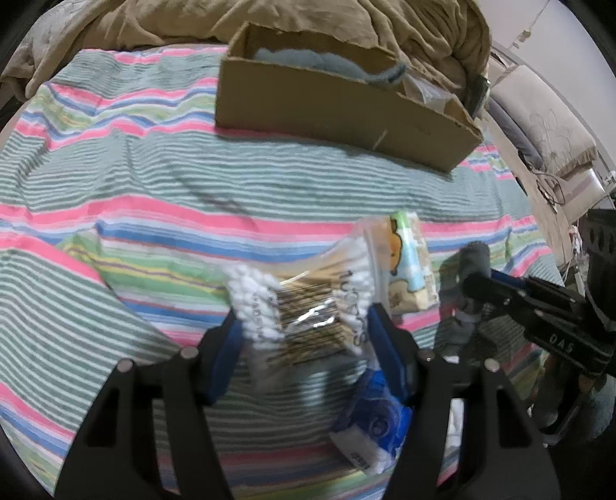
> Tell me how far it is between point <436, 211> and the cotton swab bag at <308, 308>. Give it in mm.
About 170 mm.
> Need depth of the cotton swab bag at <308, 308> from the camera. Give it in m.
About 0.102 m.
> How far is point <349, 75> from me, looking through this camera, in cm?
About 13.3 cm.
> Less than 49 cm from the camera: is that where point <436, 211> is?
Yes.
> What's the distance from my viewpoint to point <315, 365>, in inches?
About 4.0 in.
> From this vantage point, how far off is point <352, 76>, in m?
About 0.132 m.
